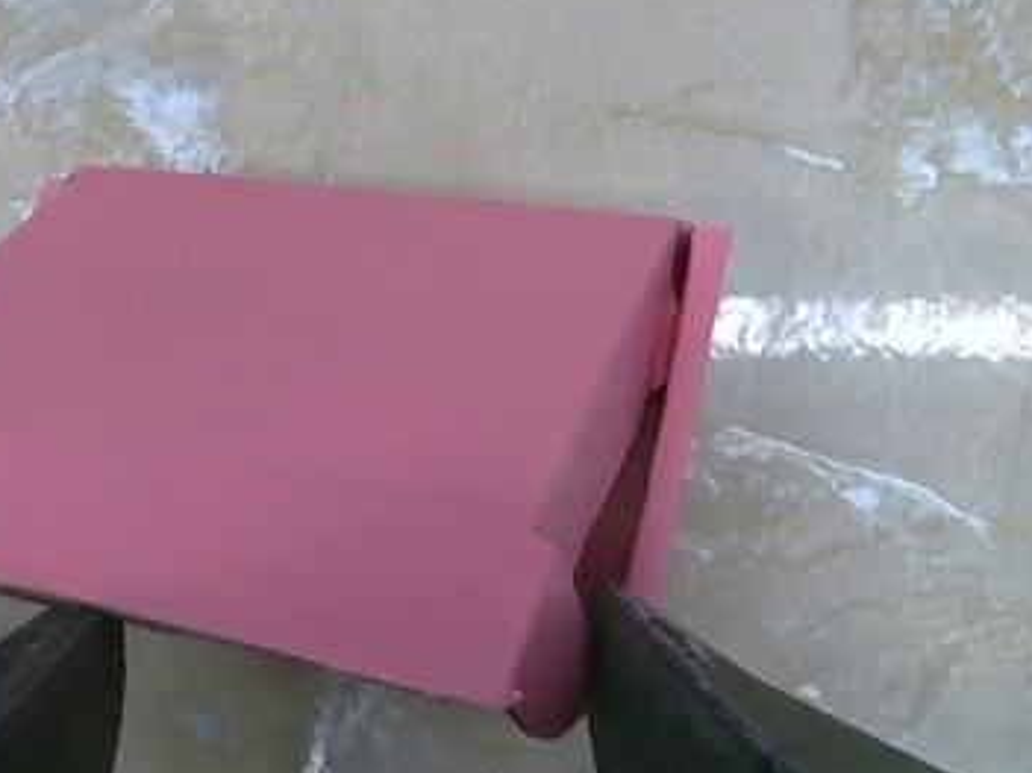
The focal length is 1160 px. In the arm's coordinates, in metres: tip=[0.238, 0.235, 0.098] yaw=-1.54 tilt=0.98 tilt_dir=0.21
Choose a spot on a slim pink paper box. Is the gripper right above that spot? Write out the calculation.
Slim pink paper box: pixel (342, 427)
Spot straight below the gripper: (350, 612)
Offset right in the picture: about -0.002 m
Offset up in the picture: about 0.025 m
Picture right, in the arm's axes = (cos(yaw), sin(yaw)) = (cos(-1.54), sin(-1.54)) = (0.031, -1.000)
Picture up, in the arm's axes = (-sin(yaw), cos(yaw)) = (1.000, 0.031)
Move = offset right * picture right + offset up * picture up = -0.002 * (0.031, -1.000) + 0.025 * (1.000, 0.031) = (0.025, 0.003) m
Goal = tip + move = (0.238, 0.235) + (0.025, 0.003) = (0.263, 0.238) m
Length of the move = sqrt(0.025^2 + 0.003^2) = 0.025 m
Lined up (within 0.02 m)? 0.025 >= 0.02, so no
